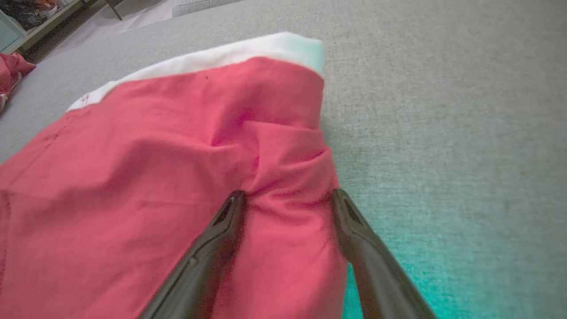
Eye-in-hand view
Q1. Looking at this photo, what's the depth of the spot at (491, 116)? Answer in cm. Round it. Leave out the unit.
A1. 11

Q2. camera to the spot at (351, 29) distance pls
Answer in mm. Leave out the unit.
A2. 178

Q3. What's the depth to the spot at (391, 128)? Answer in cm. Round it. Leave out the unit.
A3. 11

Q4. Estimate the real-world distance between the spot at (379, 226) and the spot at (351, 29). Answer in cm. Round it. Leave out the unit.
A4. 16

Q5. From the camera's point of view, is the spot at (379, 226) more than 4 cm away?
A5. yes

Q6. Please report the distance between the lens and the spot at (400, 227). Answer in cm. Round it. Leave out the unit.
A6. 9

